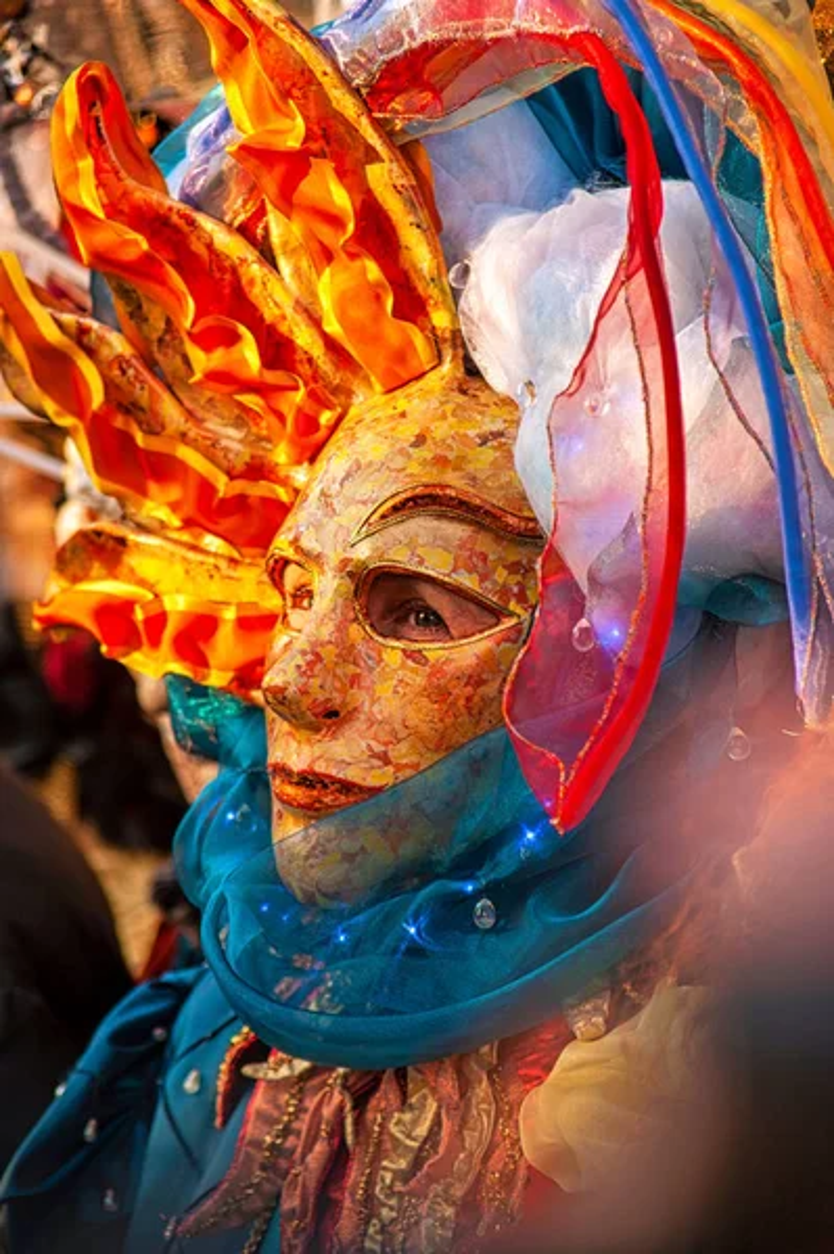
What is the real-world size of the golden painted mask @ (394, 619) at its longest? A rough figure will do. Say it as you would aloud. -> Twenty-one centimetres.
